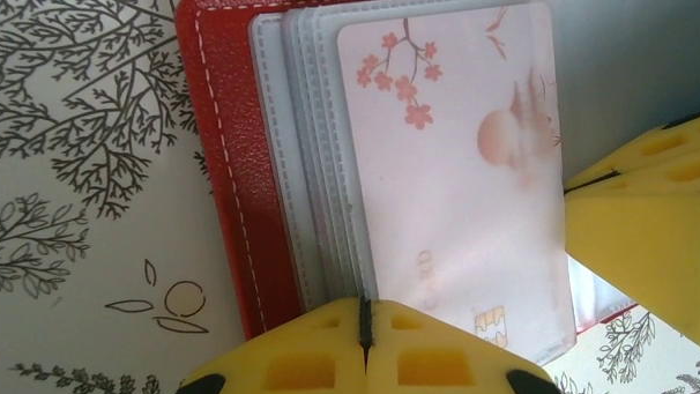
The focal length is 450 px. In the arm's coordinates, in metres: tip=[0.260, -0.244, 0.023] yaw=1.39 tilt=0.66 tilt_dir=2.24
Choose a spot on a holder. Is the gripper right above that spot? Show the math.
Holder: pixel (225, 146)
Spot straight below the gripper: (344, 309)
Error right in the picture ≈ -0.027 m
Error up in the picture ≈ 0.037 m
Picture right, in the arm's axes = (cos(yaw), sin(yaw)) = (cos(1.39), sin(1.39)) = (0.180, 0.984)
Picture up, in the arm's axes = (-sin(yaw), cos(yaw)) = (-0.984, 0.180)
Move = error right × picture right + error up × picture up = -0.027 × (0.180, 0.984) + 0.037 × (-0.984, 0.180) = (-0.041, -0.020) m
Goal = tip + move = (0.260, -0.244) + (-0.041, -0.020) = (0.219, -0.264) m
Length of the move = √((-0.041)² + (-0.020)²) = 0.046 m
Lined up (within 0.02 m)? 0.046 ≥ 0.02, so no
